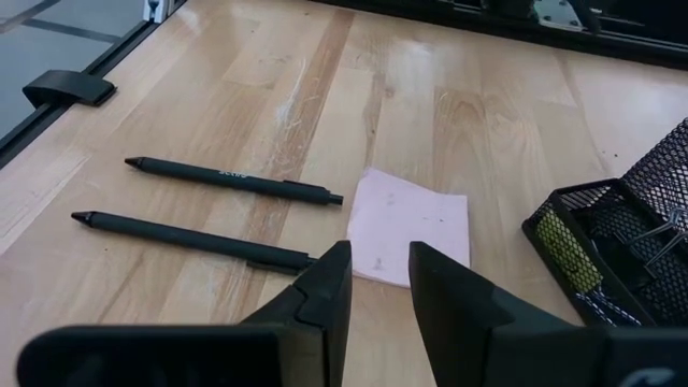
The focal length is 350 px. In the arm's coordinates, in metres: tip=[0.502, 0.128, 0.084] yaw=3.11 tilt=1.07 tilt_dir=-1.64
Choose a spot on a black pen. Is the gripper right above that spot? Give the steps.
Black pen: at (290, 189)
Spot straight below the gripper: (352, 344)
Error right in the picture ≈ -0.041 m
Error up in the picture ≈ 0.093 m
Picture right, in the arm's axes = (cos(yaw), sin(yaw)) = (cos(3.11), sin(3.11)) = (-1.000, 0.032)
Picture up, in the arm's axes = (-sin(yaw), cos(yaw)) = (-0.032, -1.000)
Move = error right × picture right + error up × picture up = -0.041 × (-1.000, 0.032) + 0.093 × (-0.032, -1.000) = (0.038, -0.094) m
New position = tip + move = (0.502, 0.128) + (0.038, -0.094) = (0.540, 0.034) m
Length of the move = √(0.038² + (-0.094)²) = 0.101 m
Lined up (within 0.02 m)? 0.101 ≥ 0.02, so no
